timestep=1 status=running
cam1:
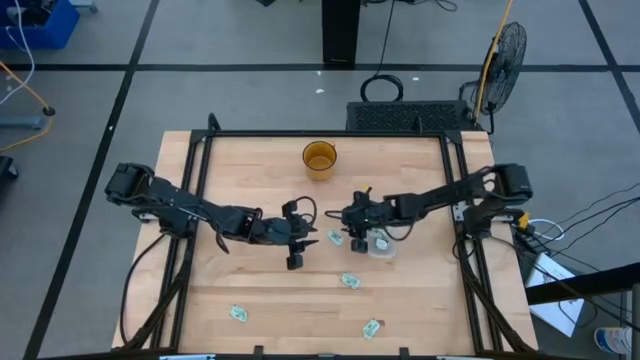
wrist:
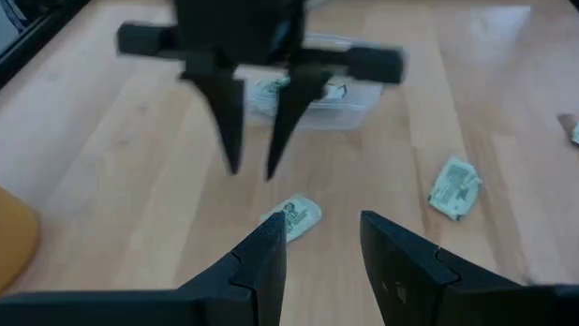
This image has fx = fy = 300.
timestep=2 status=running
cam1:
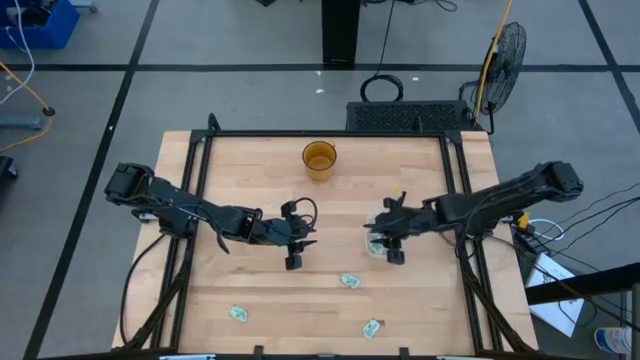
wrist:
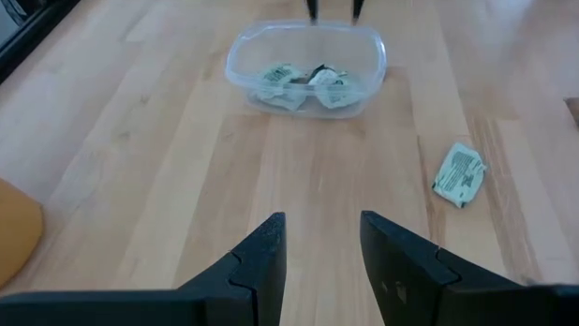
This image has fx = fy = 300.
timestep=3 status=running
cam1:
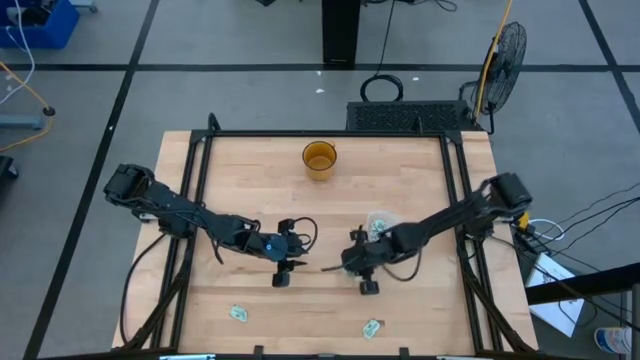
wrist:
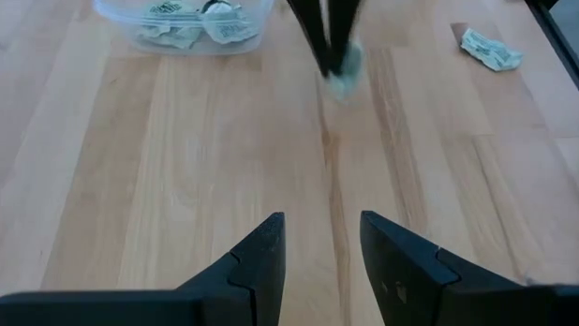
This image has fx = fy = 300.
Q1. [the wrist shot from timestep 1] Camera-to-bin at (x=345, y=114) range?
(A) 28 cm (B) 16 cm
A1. (A)

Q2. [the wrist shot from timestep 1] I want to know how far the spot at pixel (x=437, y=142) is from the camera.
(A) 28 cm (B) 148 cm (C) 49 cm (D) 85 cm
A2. (A)

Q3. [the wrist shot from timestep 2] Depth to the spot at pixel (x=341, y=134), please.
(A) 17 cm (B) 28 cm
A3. (B)

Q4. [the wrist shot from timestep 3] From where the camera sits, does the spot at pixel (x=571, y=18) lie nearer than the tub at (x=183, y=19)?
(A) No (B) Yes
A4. (A)

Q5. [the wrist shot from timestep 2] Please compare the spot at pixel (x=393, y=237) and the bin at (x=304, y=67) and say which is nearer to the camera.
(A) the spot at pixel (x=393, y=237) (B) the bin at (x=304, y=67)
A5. (A)

